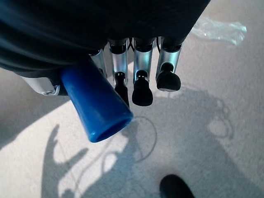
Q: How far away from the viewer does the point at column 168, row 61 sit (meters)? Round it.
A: approx. 0.12 m
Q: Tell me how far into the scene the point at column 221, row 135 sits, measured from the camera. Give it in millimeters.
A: approx. 348 mm
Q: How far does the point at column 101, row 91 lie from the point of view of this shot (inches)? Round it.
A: approx. 3 in
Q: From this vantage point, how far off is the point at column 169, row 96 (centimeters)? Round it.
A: approx. 38 cm
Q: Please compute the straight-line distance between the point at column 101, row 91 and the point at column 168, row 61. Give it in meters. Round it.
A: approx. 0.08 m
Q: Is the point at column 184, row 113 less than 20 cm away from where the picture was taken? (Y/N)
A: N
